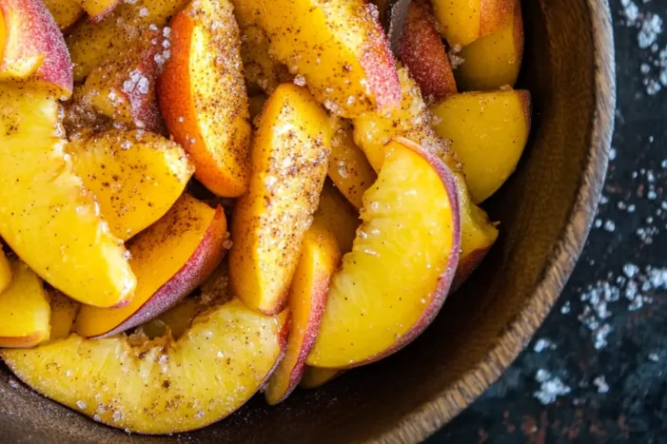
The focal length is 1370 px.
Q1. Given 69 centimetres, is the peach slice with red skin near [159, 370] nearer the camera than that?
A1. Yep

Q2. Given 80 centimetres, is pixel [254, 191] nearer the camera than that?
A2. Yep

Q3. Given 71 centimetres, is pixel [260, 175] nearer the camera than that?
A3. Yep

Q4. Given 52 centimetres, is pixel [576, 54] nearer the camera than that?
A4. Yep

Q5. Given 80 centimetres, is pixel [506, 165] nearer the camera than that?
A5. Yep

